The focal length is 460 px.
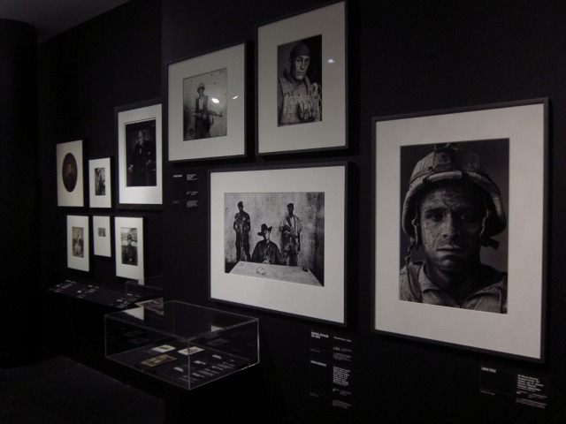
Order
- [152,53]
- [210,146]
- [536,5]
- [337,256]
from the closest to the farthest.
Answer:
[536,5] → [337,256] → [210,146] → [152,53]

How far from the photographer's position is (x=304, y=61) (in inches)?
99.7

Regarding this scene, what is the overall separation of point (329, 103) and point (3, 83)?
4.42m

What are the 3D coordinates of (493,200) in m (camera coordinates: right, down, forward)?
(0.89, -0.05, 1.96)

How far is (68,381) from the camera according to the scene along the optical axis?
4.89m

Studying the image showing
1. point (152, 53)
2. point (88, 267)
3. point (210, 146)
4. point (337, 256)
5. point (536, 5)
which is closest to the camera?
point (536, 5)

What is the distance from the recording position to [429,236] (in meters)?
2.13

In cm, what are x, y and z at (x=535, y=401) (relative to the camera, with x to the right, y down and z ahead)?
(105, 79, 192)

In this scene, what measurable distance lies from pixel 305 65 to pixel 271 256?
110cm

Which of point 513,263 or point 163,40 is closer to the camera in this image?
point 513,263

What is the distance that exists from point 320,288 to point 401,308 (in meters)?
0.47

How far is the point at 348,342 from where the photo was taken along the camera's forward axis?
8.04 ft

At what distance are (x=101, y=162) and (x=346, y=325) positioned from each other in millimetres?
3502

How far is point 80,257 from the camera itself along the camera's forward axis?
17.3 feet

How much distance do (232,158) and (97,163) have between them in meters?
2.59

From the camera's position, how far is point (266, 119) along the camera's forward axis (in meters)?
2.71

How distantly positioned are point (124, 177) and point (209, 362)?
2587 mm

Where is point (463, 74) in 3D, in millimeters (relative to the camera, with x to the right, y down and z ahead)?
(809, -615, 2070)

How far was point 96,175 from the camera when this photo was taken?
16.2 ft

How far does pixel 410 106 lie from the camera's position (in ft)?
7.28

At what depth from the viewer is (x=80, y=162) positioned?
5.16 metres

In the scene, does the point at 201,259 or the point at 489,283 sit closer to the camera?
the point at 489,283

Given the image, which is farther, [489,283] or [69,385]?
[69,385]
